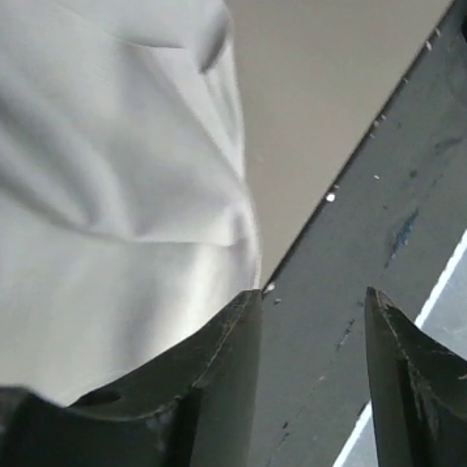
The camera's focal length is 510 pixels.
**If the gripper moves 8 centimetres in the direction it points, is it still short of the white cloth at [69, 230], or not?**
no

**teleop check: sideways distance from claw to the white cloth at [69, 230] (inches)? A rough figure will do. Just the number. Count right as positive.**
-3

